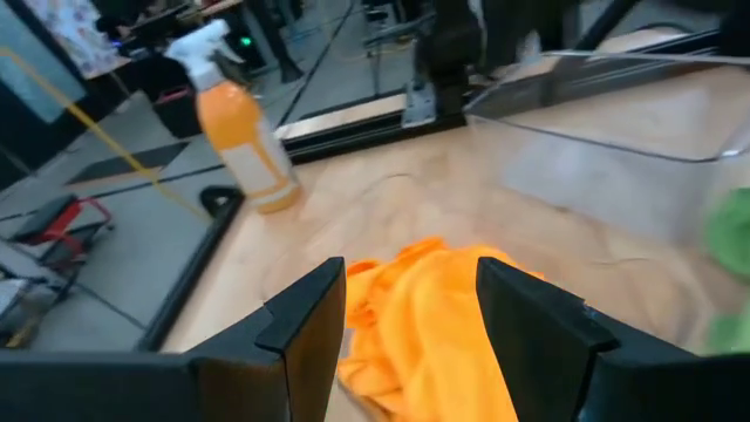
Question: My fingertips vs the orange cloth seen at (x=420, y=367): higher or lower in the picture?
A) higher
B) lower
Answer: A) higher

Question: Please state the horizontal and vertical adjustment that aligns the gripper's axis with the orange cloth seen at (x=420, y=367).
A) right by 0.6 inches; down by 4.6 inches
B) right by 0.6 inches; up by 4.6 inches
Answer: A) right by 0.6 inches; down by 4.6 inches

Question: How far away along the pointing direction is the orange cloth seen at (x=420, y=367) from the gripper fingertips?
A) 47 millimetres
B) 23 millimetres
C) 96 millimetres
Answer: C) 96 millimetres

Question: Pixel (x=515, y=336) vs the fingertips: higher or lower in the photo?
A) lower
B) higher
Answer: A) lower

